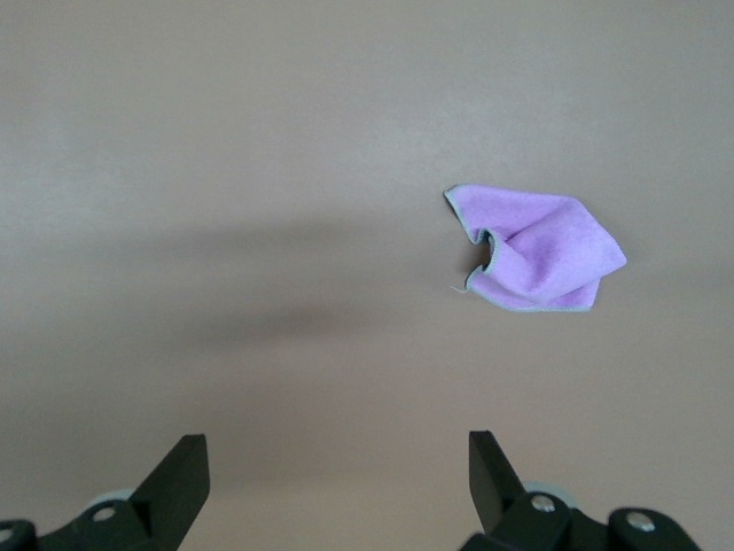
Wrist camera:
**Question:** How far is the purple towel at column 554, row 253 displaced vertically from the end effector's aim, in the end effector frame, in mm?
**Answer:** 50 mm up

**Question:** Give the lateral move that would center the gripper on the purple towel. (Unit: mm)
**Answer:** 207 mm right

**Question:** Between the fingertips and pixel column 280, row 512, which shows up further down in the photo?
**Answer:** pixel column 280, row 512

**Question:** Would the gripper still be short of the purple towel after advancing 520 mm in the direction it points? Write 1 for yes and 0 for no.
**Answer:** 0

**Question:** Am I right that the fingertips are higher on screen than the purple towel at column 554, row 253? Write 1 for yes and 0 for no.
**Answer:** 0

